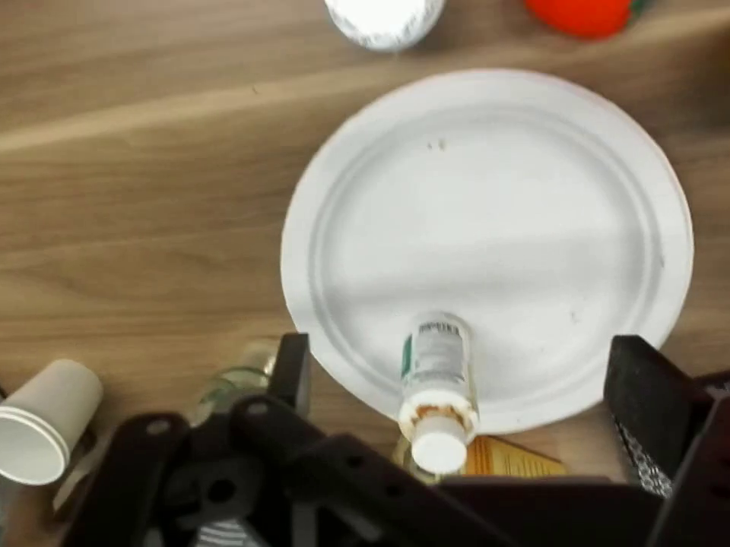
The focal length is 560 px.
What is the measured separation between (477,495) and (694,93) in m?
0.257

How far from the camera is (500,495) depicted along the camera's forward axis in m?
0.093

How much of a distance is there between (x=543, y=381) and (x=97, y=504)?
0.301 metres

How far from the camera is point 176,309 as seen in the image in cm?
36.7

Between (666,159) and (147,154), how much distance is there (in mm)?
280

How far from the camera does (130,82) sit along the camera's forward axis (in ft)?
0.983

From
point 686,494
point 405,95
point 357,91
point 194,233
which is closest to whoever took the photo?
point 686,494

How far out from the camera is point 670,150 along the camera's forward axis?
0.284m

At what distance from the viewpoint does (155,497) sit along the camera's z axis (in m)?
0.088

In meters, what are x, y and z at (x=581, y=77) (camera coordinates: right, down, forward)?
(0.105, -0.095, 0.273)

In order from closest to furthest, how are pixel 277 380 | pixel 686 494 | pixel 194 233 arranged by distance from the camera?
pixel 686 494 → pixel 277 380 → pixel 194 233

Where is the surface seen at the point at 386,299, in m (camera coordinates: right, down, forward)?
(0.013, 0.016, 0.342)

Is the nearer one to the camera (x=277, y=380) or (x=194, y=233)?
(x=277, y=380)

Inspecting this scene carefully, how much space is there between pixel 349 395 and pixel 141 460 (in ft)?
0.970

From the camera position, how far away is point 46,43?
0.295m

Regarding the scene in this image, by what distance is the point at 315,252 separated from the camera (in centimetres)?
31.7

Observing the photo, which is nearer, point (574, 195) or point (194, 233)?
point (574, 195)

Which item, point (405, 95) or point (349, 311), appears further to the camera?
point (349, 311)

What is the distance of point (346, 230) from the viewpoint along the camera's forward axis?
319 mm

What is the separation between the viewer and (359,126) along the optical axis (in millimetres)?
277

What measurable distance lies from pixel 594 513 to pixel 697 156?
254mm

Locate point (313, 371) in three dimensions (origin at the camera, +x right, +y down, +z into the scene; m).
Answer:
(-0.035, 0.067, 0.379)

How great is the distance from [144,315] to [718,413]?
1.111ft
